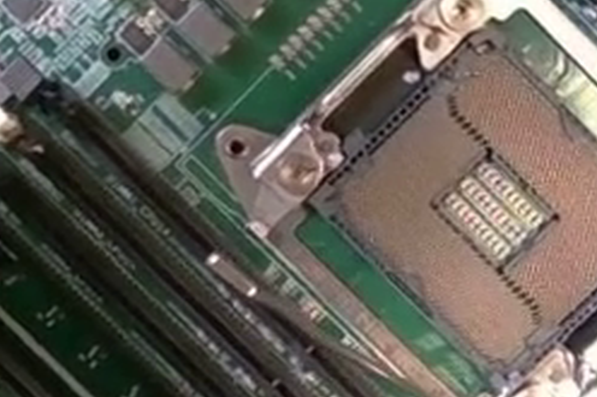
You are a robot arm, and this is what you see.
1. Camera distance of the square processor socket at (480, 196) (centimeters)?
About 19.8 centimeters.
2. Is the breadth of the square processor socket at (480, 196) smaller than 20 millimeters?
No.
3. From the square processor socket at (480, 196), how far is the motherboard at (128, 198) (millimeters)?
About 74 millimeters.
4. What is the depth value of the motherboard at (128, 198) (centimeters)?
About 20.3 centimeters.
